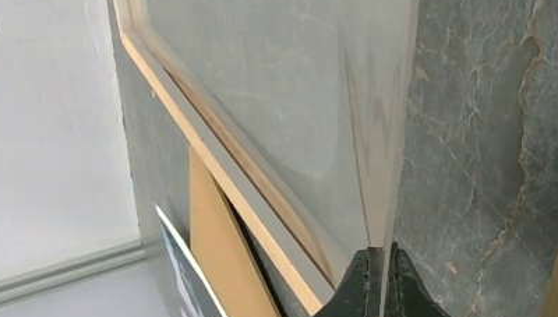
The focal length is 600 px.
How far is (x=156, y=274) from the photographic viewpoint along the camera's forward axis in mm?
893

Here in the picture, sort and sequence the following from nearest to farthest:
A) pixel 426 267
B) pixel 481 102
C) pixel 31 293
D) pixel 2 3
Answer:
pixel 481 102 → pixel 426 267 → pixel 2 3 → pixel 31 293

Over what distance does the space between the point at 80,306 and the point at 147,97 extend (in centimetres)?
51.7

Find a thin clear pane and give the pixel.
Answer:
(276,25)

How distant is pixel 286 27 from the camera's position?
241 mm

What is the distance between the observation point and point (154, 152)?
0.620 m

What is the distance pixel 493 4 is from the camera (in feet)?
0.429

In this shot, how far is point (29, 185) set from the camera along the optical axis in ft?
2.747

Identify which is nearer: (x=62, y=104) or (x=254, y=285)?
(x=254, y=285)

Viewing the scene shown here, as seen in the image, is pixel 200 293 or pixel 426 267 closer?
pixel 426 267

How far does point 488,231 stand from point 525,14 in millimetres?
57

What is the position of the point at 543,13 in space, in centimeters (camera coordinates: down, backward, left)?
(-3.0, -11.8, -5.4)

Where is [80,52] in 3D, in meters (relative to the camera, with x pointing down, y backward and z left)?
(-0.113, -0.707, 0.209)

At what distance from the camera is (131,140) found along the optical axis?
751 millimetres

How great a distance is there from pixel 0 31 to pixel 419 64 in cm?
59.1

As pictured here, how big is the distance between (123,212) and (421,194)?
82.1cm

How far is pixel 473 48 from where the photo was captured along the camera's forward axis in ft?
0.461

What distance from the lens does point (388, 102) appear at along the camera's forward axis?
18.3 cm
